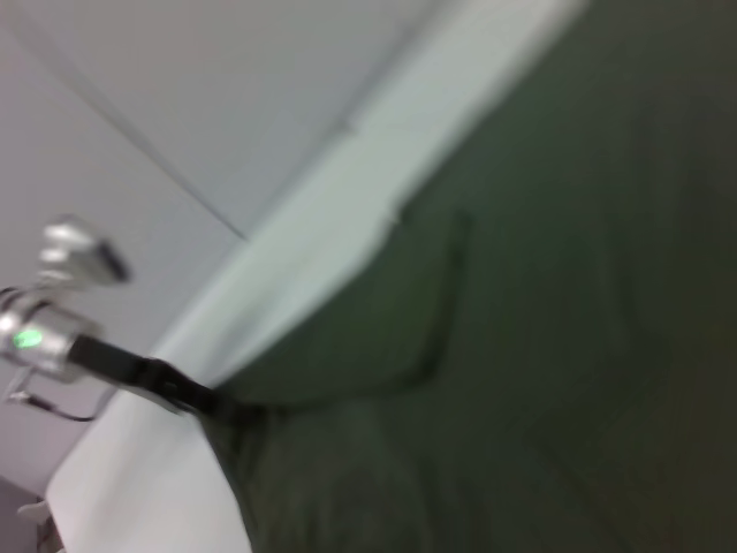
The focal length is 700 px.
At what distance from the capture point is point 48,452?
32.89 inches

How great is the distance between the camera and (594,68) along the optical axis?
58.3cm

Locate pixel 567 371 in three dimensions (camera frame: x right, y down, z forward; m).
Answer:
(0.105, 0.051, 0.382)

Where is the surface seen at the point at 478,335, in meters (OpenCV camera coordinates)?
(0.067, 0.038, 0.455)

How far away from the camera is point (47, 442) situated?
2.735 ft

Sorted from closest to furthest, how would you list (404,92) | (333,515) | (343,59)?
(333,515), (404,92), (343,59)

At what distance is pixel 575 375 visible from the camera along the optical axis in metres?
0.377

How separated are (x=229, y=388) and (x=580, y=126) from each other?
0.386 meters

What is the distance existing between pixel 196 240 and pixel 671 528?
28.75 inches

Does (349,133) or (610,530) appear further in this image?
(349,133)

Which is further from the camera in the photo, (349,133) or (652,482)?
(349,133)

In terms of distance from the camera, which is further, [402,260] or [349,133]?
[349,133]

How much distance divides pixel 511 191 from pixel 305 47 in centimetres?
53.0

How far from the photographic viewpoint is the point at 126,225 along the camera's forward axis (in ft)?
2.828

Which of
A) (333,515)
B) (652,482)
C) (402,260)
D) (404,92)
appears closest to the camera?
(652,482)

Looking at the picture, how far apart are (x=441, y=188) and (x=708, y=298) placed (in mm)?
304

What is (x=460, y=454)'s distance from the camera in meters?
0.400

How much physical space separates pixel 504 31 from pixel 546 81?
17.2 centimetres

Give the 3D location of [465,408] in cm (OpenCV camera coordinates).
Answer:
(5.4, 7.8, 42.1)

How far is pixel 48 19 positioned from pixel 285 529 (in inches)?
24.95

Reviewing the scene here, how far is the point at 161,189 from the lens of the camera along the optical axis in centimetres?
88.0

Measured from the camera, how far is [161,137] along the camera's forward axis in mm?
872

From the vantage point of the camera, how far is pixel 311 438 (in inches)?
20.27
